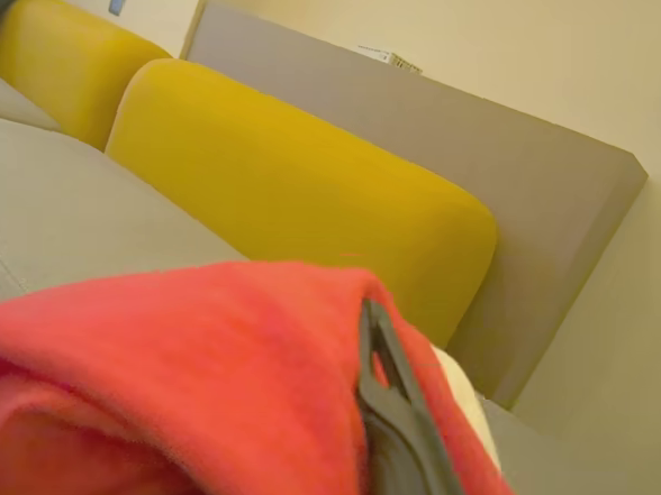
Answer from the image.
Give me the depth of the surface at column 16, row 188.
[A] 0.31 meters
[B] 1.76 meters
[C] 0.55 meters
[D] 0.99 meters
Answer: [D] 0.99 meters
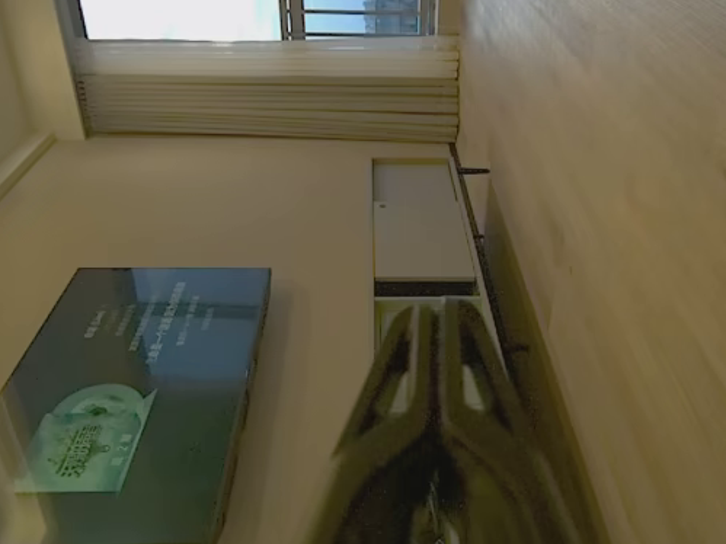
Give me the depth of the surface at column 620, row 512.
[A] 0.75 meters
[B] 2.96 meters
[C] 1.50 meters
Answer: [C] 1.50 meters
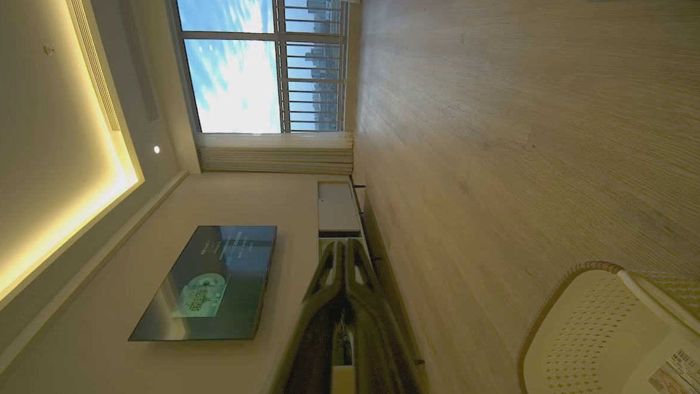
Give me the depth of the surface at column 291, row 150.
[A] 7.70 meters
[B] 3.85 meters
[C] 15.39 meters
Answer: [B] 3.85 meters
